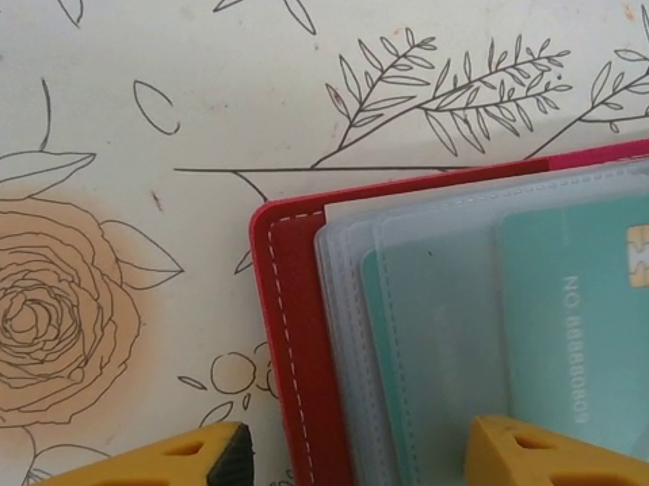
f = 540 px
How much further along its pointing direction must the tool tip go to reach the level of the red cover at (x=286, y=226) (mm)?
16mm or so.

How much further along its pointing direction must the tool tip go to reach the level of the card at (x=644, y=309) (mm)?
12mm or so.

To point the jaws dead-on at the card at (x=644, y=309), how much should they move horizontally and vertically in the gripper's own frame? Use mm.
Go 51mm right and 21mm up.

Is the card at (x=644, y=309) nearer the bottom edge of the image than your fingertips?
No.

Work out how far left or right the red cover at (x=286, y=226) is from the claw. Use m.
Probably 0.013m left.

